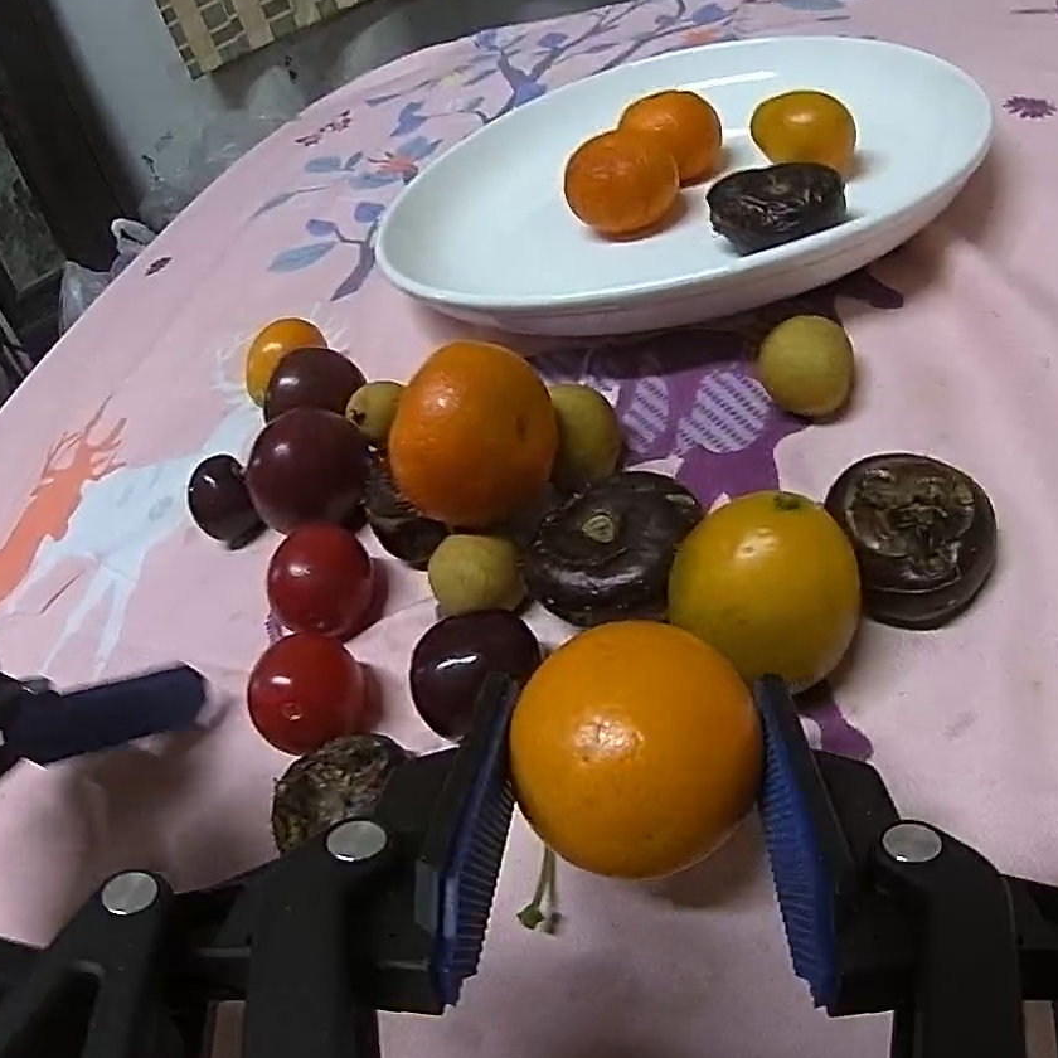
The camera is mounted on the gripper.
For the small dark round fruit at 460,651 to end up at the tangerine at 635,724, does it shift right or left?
right
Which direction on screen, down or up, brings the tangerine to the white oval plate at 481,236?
up
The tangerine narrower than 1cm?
no
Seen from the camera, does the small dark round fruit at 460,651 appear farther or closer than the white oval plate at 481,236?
closer
